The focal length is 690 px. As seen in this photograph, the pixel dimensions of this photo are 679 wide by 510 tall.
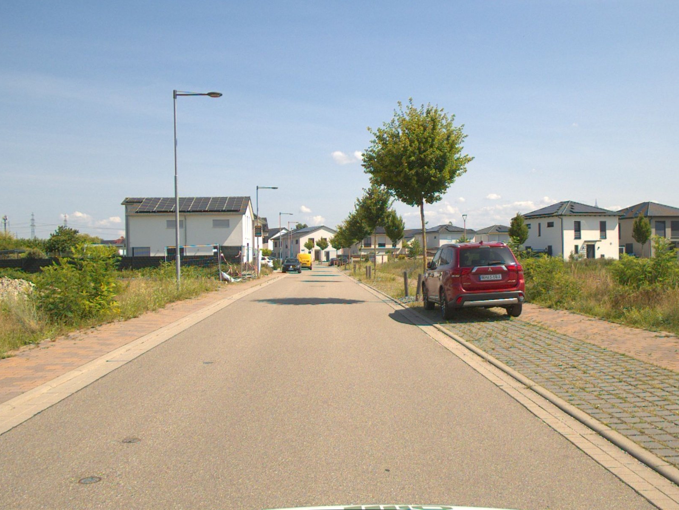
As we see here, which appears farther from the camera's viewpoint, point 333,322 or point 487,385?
point 333,322

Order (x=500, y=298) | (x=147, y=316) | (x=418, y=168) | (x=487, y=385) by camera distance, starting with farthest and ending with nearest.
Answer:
1. (x=418, y=168)
2. (x=147, y=316)
3. (x=500, y=298)
4. (x=487, y=385)

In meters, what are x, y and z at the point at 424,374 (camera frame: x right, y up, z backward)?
(1.08, -1.45, -8.67)

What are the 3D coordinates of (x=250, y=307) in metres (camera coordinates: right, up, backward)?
(-2.51, -1.41, -19.36)

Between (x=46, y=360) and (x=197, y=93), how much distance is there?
14238 millimetres

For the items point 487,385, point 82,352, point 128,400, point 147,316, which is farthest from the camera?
point 147,316

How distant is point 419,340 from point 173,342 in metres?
4.27

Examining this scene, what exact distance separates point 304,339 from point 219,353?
2213 millimetres

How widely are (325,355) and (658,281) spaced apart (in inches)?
301

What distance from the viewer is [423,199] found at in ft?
71.3

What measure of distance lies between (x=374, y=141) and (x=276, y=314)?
7.13 meters

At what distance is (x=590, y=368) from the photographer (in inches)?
341

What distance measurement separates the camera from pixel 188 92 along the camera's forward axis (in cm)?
2252

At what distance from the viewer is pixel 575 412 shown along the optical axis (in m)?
6.58

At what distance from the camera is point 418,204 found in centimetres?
2178

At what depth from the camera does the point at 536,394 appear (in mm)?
7482

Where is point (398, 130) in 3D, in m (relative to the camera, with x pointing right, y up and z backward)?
(1.87, 3.76, -21.61)

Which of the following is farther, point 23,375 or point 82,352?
point 82,352

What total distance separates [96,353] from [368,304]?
36.0 feet

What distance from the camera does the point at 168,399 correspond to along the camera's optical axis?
722 centimetres

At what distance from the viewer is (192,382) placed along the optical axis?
27.0 feet

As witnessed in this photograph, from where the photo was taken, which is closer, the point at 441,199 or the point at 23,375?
the point at 23,375

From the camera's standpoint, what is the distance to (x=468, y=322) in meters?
14.5
